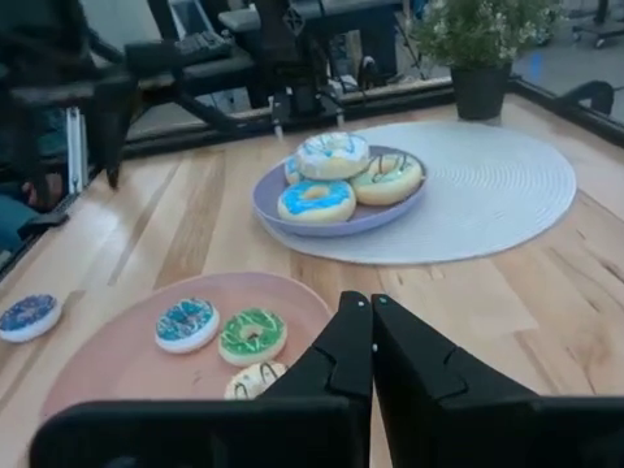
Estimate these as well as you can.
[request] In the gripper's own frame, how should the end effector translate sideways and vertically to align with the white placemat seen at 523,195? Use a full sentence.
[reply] It's 19.2 centimetres to the right and 5.8 centimetres down in the gripper's frame.
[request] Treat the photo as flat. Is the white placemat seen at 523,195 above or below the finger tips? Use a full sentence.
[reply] In the photo, the white placemat seen at 523,195 is above the finger tips.
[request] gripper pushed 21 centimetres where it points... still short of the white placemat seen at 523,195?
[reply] Yes
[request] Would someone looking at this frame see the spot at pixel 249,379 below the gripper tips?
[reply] Yes.
